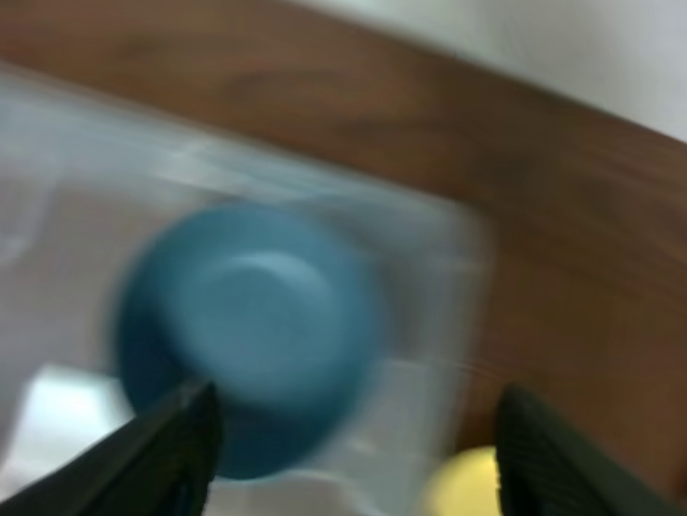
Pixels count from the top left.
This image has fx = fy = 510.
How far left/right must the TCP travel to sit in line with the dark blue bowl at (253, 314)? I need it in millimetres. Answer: 73 millimetres left
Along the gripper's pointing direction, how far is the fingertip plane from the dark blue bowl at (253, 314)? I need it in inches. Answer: 9.5 inches
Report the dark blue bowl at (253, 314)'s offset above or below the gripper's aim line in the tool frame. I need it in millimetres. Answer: 134 millimetres down
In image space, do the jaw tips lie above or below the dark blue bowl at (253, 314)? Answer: below
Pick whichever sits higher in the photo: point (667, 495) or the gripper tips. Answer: the gripper tips
